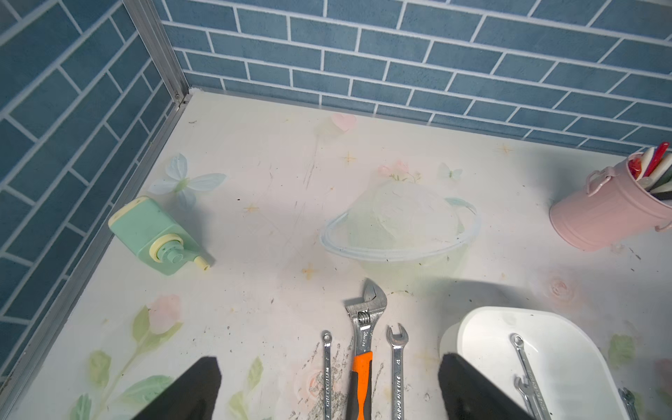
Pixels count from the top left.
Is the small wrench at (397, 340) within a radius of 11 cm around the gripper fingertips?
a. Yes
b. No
b
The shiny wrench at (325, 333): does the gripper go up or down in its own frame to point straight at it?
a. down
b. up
a
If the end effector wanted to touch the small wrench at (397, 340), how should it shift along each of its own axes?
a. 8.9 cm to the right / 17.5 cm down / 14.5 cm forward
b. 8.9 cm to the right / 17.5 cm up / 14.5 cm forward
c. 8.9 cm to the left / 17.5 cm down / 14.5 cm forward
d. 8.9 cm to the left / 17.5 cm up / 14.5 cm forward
a
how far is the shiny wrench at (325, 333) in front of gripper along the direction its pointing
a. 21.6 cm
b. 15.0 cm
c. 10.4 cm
b
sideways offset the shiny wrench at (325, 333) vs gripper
0.4 cm to the left
